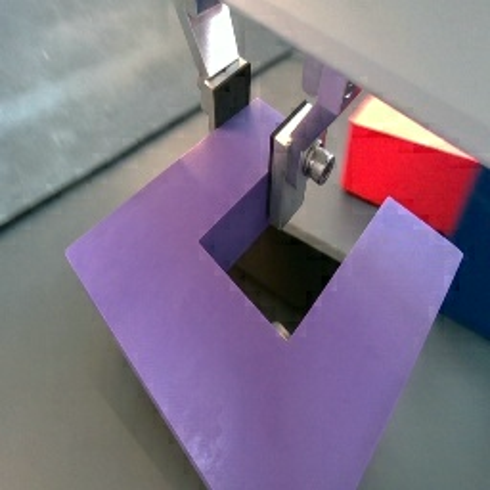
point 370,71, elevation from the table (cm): 13.8
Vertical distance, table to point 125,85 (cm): 4.3
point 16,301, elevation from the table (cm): 0.0
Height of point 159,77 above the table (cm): 3.8
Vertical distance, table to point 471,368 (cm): 0.0
